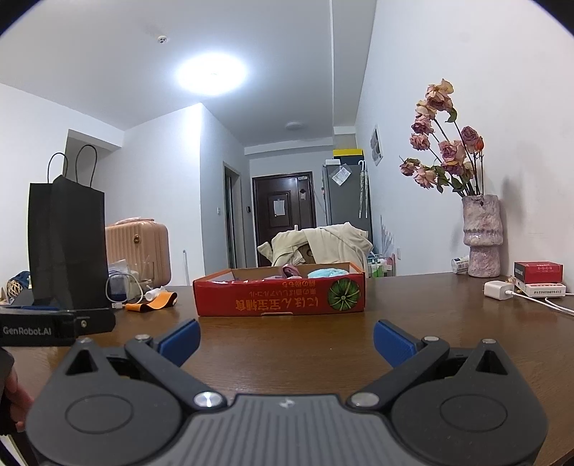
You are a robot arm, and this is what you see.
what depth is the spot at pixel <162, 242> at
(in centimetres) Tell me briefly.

The depth of the spot at pixel <162, 242> is 83.9 centimetres.

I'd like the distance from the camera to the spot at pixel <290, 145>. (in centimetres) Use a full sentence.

The spot at pixel <290, 145> is at a depth of 464.8 centimetres.

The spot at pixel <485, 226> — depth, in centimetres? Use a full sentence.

From the lens, the spot at pixel <485, 226> is about 59.7 centimetres away.

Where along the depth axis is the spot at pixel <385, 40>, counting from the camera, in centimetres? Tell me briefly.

The depth of the spot at pixel <385, 40> is 129.4 centimetres.

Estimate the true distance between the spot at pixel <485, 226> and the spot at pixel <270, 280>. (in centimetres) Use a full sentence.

The 3D distance between the spot at pixel <485, 226> and the spot at pixel <270, 280> comes to 61.3 centimetres.

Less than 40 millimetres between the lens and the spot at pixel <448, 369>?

no

